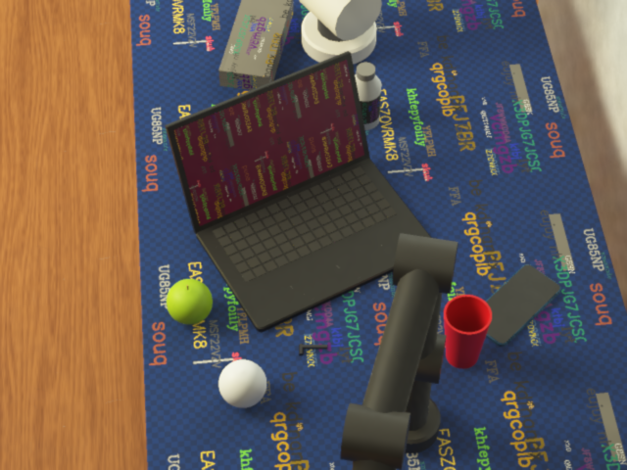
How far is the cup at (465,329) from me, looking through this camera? 206cm.
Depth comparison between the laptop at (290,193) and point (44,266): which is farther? Point (44,266).
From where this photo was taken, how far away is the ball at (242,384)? 197cm.
